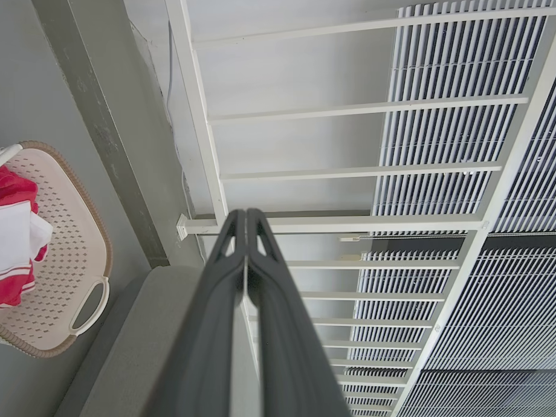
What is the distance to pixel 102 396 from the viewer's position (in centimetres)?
48.5

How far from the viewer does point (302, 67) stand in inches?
36.73

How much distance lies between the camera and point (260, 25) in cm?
83.5

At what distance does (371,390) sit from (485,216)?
3.772 ft

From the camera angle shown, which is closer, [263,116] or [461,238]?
[263,116]

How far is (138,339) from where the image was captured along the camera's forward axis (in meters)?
0.57

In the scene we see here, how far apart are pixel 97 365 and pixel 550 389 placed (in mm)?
2209

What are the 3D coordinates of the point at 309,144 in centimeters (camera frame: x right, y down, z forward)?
(11.1, -23.6, 109.4)

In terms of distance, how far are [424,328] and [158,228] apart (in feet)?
3.75

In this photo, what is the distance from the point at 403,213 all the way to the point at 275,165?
1.532ft

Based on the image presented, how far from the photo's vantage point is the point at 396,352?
4.661 feet

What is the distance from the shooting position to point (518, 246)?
1.15 m

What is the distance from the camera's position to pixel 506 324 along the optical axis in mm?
1386

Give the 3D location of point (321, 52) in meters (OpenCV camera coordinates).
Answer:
(0.132, -0.476, 0.904)

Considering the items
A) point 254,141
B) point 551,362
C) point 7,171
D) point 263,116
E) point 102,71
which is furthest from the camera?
point 551,362

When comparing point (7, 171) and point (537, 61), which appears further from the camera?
point (537, 61)

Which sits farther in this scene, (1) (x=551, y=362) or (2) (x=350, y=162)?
(1) (x=551, y=362)

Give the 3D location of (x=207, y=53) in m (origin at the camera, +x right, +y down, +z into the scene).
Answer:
(-0.220, -0.491, 0.893)

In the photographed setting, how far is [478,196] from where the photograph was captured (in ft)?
3.18

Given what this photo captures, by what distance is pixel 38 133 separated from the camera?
497 millimetres

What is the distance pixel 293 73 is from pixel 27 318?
36.31 inches

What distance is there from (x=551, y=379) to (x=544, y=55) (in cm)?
170.1

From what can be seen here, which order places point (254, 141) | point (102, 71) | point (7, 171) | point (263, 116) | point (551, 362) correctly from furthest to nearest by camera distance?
point (551, 362), point (254, 141), point (263, 116), point (102, 71), point (7, 171)
